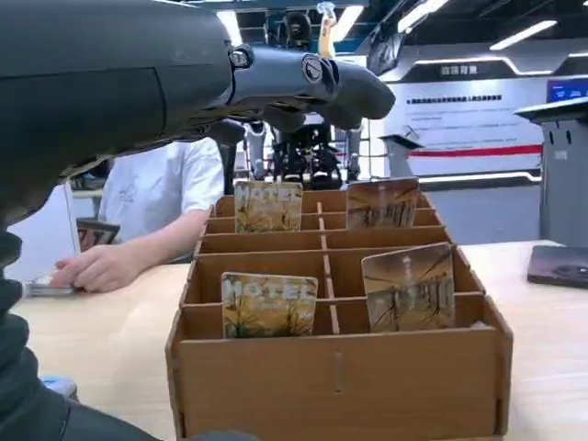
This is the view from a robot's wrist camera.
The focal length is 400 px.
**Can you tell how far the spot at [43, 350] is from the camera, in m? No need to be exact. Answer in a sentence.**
Looking through the camera, the spot at [43, 350] is about 0.38 m away.

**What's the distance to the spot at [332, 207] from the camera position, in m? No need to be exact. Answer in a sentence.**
The distance between the camera and the spot at [332, 207] comes out to 0.38 m.

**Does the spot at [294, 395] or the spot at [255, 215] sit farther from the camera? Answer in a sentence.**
In terms of distance to the camera, between the spot at [294, 395] and the spot at [255, 215] the larger belongs to the spot at [255, 215].

